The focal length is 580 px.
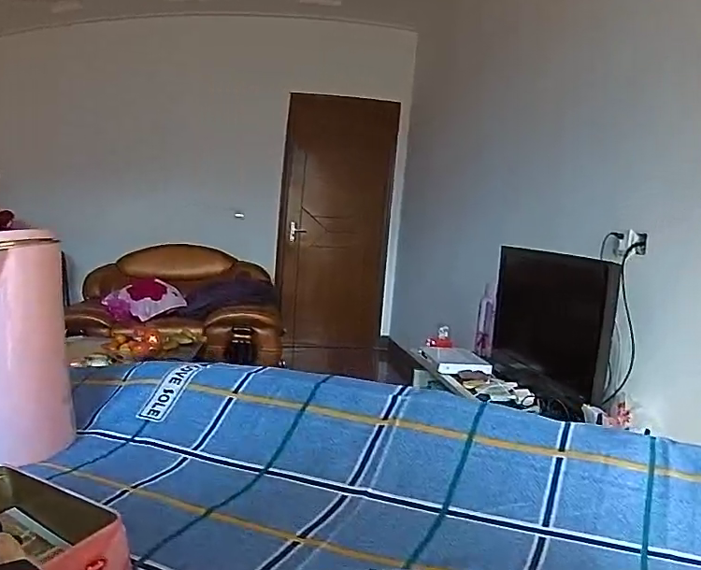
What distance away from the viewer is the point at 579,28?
209.7 cm

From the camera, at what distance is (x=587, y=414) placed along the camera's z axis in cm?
150.5

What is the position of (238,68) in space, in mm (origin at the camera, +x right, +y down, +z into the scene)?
(-898, -1768, 4323)

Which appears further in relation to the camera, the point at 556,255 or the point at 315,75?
the point at 315,75

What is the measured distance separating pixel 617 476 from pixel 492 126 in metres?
2.791

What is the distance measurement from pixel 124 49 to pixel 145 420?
4.462 metres

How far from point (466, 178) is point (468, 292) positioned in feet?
2.297

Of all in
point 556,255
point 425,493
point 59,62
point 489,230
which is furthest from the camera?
point 59,62

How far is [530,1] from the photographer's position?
255.4 cm

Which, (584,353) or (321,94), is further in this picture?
(321,94)

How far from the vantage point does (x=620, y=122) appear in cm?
181.2

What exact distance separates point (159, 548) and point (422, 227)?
386.7 cm

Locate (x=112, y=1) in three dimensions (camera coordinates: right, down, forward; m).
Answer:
(-1.817, -2.298, 3.780)

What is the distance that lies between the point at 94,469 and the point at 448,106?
11.866ft

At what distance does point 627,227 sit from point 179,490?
1.707m

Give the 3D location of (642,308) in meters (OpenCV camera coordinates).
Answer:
(0.889, 0.034, 1.615)

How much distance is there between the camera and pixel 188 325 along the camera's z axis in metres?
3.359

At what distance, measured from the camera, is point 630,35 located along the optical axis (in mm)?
1744

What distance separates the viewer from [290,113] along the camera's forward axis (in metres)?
4.481

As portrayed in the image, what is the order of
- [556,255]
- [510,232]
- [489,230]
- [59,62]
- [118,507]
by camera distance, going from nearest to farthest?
[118,507] → [556,255] → [510,232] → [489,230] → [59,62]

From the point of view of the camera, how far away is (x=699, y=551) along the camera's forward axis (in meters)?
0.332

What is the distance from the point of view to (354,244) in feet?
15.355

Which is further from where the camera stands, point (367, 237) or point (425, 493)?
point (367, 237)
